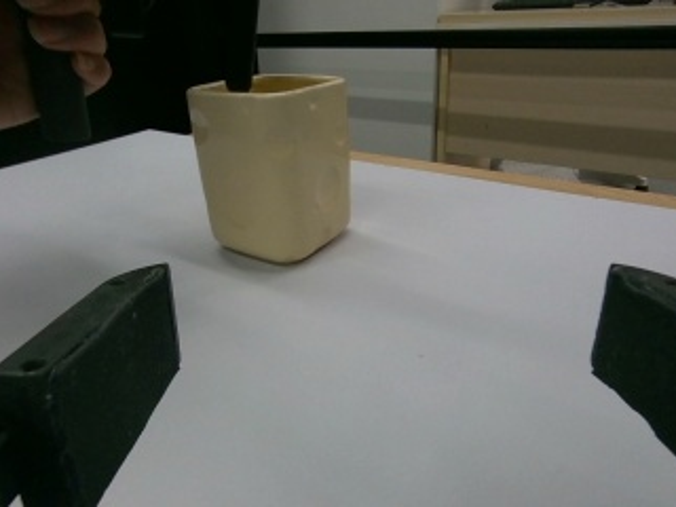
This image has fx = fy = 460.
width (the cup) (centimetres) = 9.9
the cup depth (from camera) (centimetres) = 25.7
